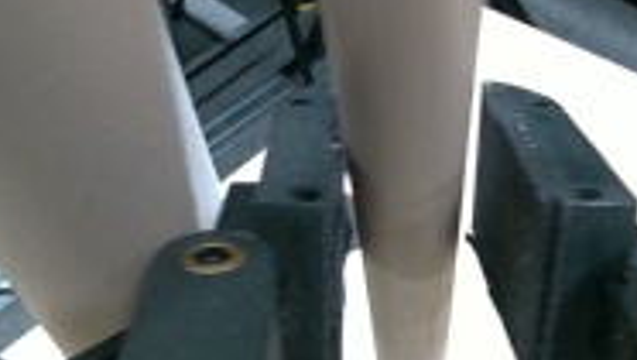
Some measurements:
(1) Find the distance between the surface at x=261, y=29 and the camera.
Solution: 1630 mm
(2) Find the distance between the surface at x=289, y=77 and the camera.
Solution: 1542 mm
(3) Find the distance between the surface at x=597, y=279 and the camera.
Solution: 79 mm
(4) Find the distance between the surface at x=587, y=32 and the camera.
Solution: 1557 mm
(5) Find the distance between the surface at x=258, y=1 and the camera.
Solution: 1742 mm
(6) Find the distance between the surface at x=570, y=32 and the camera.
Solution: 1565 mm
